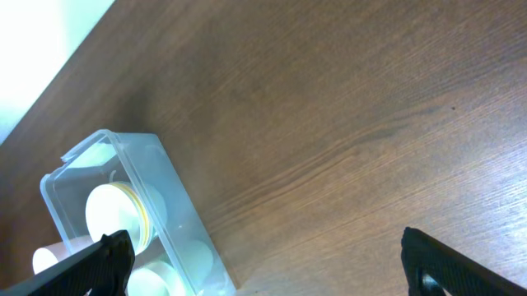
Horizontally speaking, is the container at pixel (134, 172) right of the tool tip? nope
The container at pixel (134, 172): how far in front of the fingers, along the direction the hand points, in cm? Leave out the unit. 23.5
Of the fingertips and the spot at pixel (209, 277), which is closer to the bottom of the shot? the spot at pixel (209, 277)
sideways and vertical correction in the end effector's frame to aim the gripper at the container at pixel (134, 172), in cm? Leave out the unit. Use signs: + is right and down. -17.0, 10.6
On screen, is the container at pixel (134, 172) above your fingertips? yep
